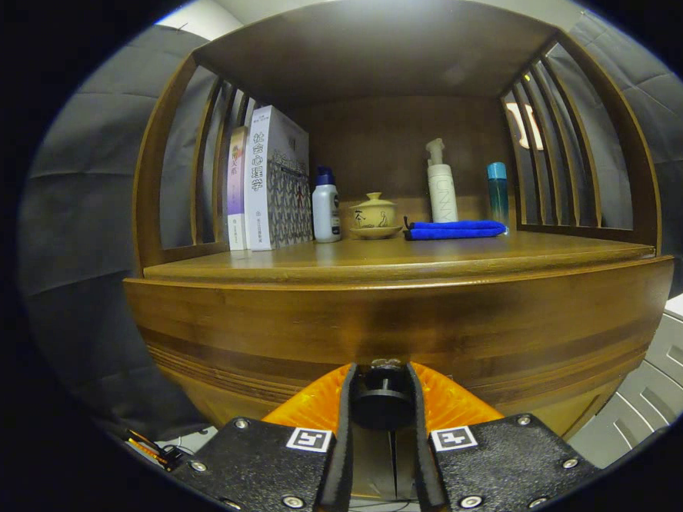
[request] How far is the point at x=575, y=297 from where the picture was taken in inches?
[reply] 4 inches
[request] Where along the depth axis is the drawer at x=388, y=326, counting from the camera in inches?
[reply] 6 inches
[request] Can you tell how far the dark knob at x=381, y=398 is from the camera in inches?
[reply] 4 inches
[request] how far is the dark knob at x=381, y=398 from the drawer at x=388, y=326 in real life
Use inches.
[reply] 2 inches
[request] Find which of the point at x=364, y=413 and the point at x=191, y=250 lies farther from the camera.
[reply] the point at x=191, y=250
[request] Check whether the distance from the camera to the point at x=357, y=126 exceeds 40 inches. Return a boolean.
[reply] false
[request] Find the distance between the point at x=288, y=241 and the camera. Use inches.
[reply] 15 inches
